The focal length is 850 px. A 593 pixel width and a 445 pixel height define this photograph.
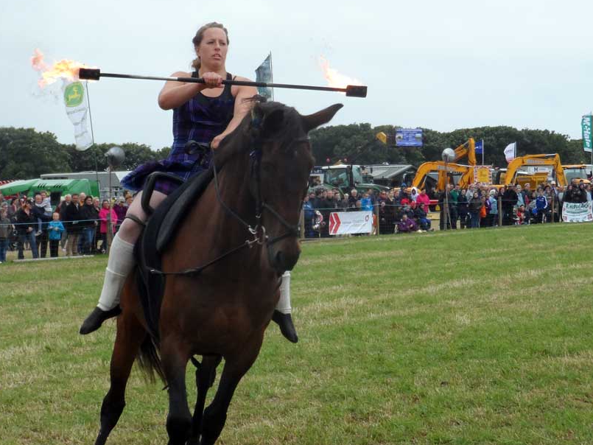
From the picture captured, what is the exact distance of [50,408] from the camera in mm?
7540

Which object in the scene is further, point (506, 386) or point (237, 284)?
point (506, 386)

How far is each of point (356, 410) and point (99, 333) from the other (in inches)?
198

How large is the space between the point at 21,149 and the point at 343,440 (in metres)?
69.3

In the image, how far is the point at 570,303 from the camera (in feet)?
41.8

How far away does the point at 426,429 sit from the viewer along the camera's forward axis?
22.1 ft

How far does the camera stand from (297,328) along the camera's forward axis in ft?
37.0

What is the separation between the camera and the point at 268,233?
14.9 feet

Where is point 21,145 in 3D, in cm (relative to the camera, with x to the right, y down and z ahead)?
(-2323, -651, 7103)

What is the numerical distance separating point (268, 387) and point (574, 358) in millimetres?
3333

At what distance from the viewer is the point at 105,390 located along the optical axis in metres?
8.21

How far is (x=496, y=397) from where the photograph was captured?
301 inches

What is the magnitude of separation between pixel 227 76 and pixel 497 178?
50.7 m

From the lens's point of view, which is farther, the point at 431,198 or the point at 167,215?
the point at 431,198

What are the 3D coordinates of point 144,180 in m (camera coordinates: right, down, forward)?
(-1.11, -0.31, 6.17)

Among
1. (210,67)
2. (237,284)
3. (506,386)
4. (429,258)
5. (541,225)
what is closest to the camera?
(237,284)

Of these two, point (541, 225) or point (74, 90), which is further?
point (541, 225)

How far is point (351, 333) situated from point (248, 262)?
627cm

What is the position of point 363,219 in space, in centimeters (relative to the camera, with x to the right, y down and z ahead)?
(244, -12, 3119)

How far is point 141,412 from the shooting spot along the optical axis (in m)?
7.42

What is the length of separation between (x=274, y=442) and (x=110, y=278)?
1808mm

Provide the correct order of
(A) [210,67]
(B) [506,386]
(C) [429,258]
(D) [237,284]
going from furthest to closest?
(C) [429,258] → (B) [506,386] → (A) [210,67] → (D) [237,284]

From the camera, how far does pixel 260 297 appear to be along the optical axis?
16.1ft
